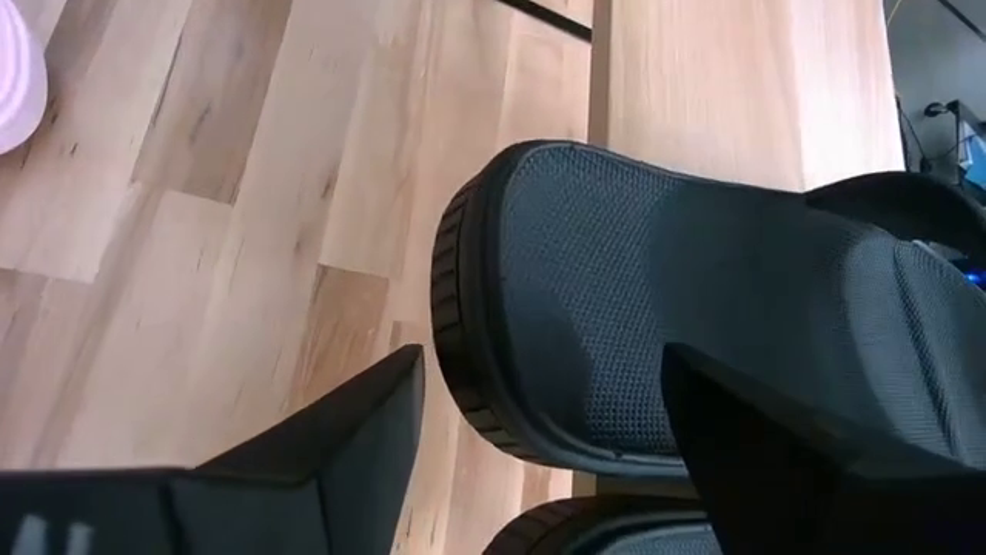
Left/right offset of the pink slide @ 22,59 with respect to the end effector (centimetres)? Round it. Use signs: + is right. -20
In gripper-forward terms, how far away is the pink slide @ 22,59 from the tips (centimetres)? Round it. 11
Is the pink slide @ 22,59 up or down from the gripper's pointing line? up
